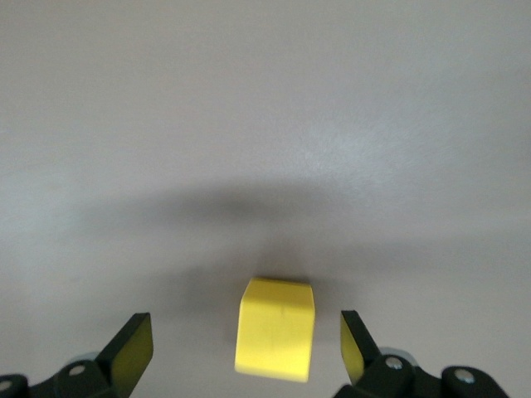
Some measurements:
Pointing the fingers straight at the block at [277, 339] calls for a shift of 0.018 m to the right and 0.038 m down.
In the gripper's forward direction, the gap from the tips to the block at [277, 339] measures 0.045 m.
